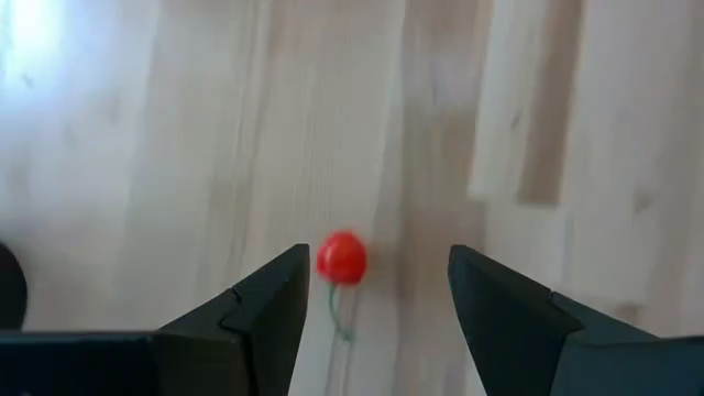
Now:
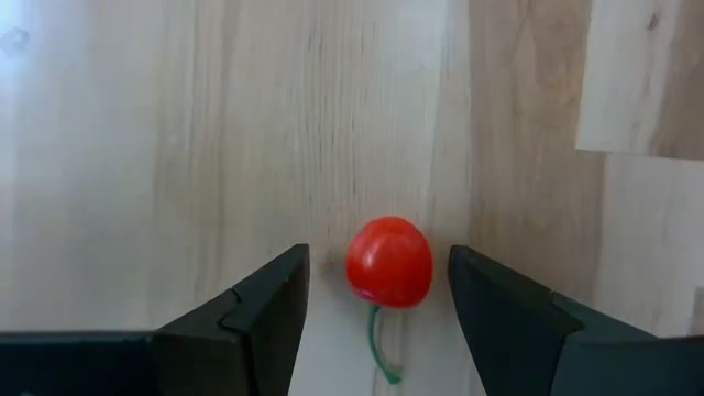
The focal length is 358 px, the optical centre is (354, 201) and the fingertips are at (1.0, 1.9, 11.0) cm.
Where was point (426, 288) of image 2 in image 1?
[365, 273]
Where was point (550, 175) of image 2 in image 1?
[452, 210]
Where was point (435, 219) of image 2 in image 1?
[377, 233]
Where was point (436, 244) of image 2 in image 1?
[377, 249]
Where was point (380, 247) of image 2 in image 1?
[335, 248]
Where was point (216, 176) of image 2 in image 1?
[246, 200]
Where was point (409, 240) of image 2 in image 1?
[355, 242]
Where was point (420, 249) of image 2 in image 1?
[362, 248]
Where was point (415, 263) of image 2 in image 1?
[357, 256]
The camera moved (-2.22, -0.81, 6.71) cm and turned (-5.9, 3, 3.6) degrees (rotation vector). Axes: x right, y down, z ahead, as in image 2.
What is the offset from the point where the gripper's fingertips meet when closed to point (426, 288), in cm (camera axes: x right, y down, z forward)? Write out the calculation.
Match in image 1: (365, 273)
Lens distortion: small
Without the rotation = (365, 273) rotated by (5.9, -3, -3.6) degrees = (350, 235)
Shift in x = 350 - 426 = -76 px
Pixels from centre = 350 - 354 = -4 px
Depth = (focal length * move right - pixels from centre * move ahead) / shift = (358 * (-2.22) - (-4) * 6.71) / (-76) = (-794.76 - (-26.84)) / (-76) = -767.92 / (-76) = 10.1 cm
Right of the camera = (x - centre x) * depth / focal length = (426 - 354) * 10.1 / 358 = 2.0 cm
Down from the camera = (y - centre y) * depth / focal length = (288 - 201) * 10.1 / 358 = 2.5 cm
Offset = (right, down, depth) - fingertips = (2.0, 2.5, 10.1) - (1.0, 1.9, 11.0) = (1.0, 0.6, -0.9) cm
If I closed now, would that point be between the fingertips? yes
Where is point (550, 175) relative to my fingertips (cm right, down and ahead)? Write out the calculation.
Match in image 1: (452, 210)
Lens distortion: small
Without the rotation = (452, 210) rotated by (5.9, -3, -3.6) degrees = (432, 168)
Shift in x = 432 - 550 = -118 px
Pixels from centre = 432 - 354 = 78 px
Depth = (focal length * move right - pixels from centre * move ahead) / shift = (358 * (-2.22) - 78 * 6.71) / (-118) = (-794.76 - 523.38) / (-118) = -1318.14 / (-118) = 11.2 cm
Right of the camera = (x - centre x) * depth / focal length = (550 - 354) * 11.2 / 358 = 6.1 cm
Down from the camera = (y - centre y) * depth / focal length = (175 - 201) * 11.2 / 358 = -0.8 cm
Offset = (right, down, depth) - fingertips = (6.1, -0.8, 11.2) - (1.0, 1.9, 11.0) = (5.1, -2.7, 0.2) cm
If I closed now, would that point be between the fingertips? no
